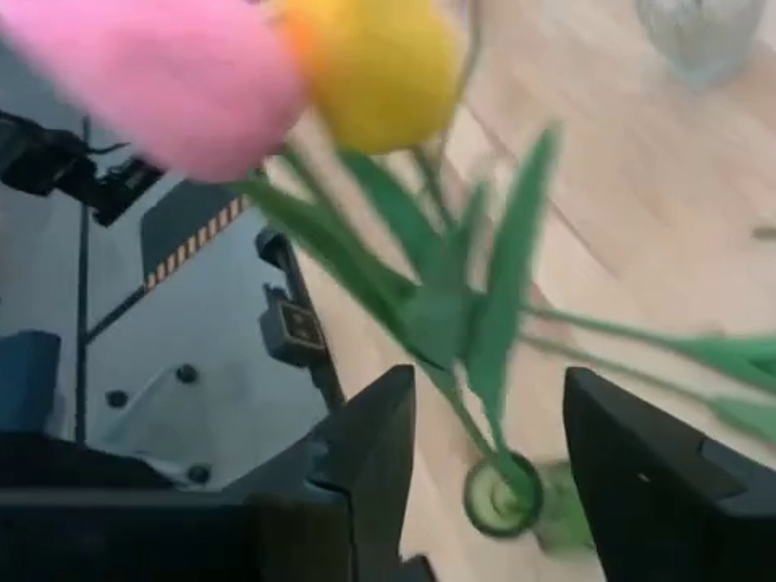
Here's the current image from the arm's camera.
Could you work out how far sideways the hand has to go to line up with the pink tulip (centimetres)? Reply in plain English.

About 6.0 cm to the left, I think.

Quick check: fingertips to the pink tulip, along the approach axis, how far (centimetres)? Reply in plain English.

The pink tulip: 0.8 cm.

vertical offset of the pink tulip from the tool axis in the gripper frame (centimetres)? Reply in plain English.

It's 6.1 cm up.

